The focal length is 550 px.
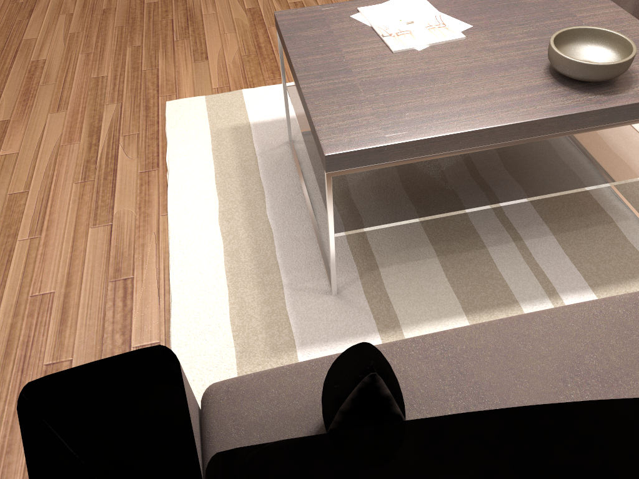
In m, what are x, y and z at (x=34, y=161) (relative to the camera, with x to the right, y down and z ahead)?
(-1.21, -0.33, 2.35)

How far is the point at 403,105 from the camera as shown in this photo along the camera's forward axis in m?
1.49

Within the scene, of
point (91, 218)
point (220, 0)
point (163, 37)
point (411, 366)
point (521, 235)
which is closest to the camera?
point (411, 366)

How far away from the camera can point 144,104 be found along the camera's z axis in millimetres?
2616

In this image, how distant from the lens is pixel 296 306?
173 cm

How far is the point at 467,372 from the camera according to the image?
36.3 inches

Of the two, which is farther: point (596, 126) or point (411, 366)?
point (596, 126)

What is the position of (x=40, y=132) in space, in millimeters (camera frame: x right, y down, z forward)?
(-1255, -481, 2495)

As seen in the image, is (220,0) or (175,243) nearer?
(175,243)

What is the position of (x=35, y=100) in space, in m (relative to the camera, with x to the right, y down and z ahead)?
(-1.38, -0.68, 2.70)

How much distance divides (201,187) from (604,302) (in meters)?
1.54

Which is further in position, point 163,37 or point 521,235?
point 163,37

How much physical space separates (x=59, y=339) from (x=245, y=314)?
572mm

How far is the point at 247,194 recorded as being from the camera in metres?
2.12

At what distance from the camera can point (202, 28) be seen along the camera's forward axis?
124 inches

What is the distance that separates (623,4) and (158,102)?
2260 millimetres

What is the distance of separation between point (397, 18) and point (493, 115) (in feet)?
2.01

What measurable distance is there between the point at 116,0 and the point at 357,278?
2.74 m

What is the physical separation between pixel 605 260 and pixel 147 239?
1.56m

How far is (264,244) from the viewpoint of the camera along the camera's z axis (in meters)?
1.92

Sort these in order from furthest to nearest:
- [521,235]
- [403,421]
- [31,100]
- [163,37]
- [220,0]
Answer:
[220,0]
[163,37]
[31,100]
[521,235]
[403,421]

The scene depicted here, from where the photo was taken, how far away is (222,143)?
2.35 m

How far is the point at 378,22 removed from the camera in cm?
182
